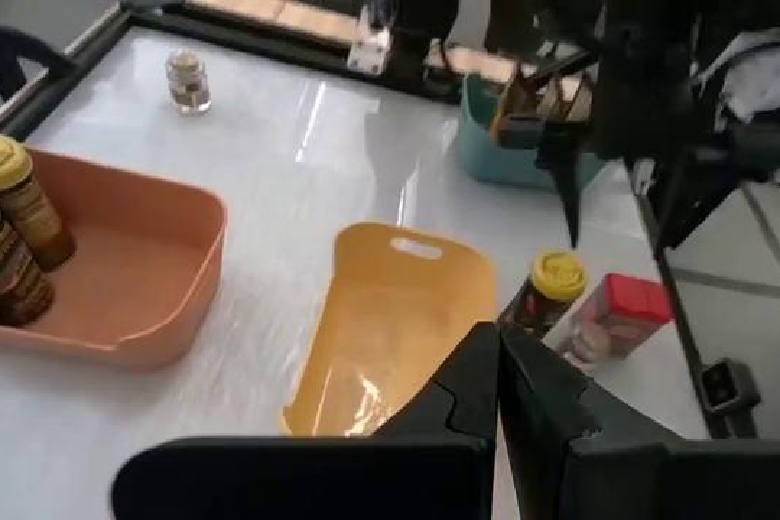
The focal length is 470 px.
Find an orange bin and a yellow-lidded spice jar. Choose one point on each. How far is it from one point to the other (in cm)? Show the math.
Orange bin: at (412, 295), depth ≈ 47.2 cm
Yellow-lidded spice jar: at (556, 282), depth ≈ 39.7 cm
Difference in the image plane ≈ 13.0 cm
Depth difference = 47.2 − 39.7 = 7.5 cm
Distance = √(difference in the image plane² + depth difference²) = √(13.0² + 7.5²) = 15.0 cm
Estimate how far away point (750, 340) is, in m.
1.837
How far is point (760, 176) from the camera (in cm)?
28.2
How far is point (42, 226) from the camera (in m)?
0.358
